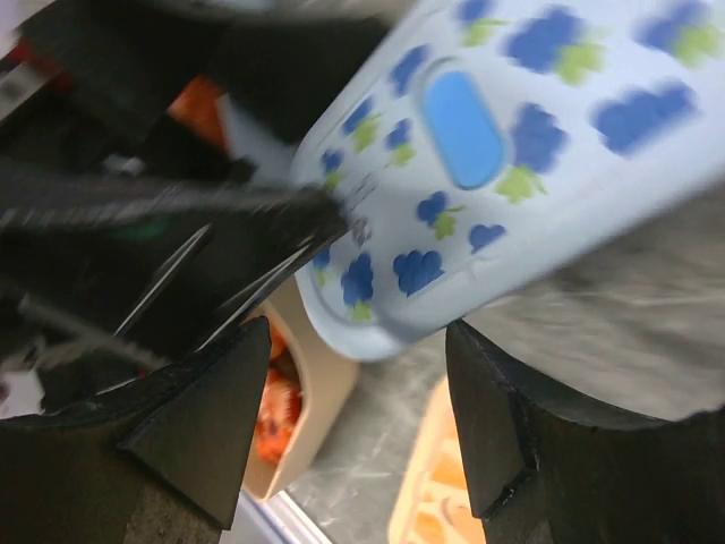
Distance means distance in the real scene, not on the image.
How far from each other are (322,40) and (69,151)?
10.2cm

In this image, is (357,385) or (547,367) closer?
(547,367)

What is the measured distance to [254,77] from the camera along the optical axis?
186 millimetres

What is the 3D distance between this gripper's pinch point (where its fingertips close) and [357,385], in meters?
0.134

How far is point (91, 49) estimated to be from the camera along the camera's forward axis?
0.165 m

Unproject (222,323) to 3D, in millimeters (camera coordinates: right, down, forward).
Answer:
(-44, 16, 132)

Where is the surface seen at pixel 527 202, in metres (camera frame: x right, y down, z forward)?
(0.041, -0.018, 0.118)

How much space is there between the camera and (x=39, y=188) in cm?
11.1

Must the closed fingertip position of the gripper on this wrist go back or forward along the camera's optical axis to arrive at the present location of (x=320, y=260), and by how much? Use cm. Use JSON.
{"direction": "forward", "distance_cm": 2.8}

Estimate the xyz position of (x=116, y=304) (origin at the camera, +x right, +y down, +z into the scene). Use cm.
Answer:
(-7.3, 1.0, 12.7)

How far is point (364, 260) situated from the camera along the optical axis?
16.0cm

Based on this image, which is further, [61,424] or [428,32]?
[428,32]

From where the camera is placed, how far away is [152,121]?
6.72 inches

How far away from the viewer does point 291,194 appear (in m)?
0.105

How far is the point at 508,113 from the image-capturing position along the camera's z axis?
0.124 m

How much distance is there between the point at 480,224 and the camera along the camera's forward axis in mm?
127

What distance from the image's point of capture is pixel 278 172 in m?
0.219

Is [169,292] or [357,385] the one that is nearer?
[169,292]

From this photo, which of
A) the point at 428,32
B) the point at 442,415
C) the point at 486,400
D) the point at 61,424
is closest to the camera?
the point at 61,424

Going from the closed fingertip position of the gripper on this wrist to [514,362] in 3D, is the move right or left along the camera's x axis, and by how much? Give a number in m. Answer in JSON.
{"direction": "right", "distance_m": 0.038}

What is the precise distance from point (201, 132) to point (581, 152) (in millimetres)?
165

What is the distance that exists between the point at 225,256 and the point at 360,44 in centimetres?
10.1

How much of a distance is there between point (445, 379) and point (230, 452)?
0.386 feet

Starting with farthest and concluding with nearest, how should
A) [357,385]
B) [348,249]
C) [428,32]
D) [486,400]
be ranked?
[357,385] → [348,249] → [428,32] → [486,400]

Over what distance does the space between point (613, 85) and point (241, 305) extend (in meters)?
0.112

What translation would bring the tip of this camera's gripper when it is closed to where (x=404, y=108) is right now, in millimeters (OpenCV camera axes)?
(17, -73, 1)

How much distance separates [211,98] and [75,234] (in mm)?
133
